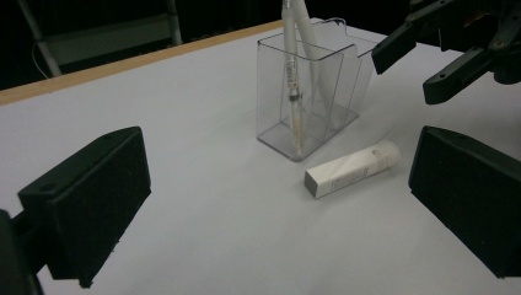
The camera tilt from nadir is 51°.
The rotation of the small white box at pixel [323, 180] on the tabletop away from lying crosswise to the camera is 23°.
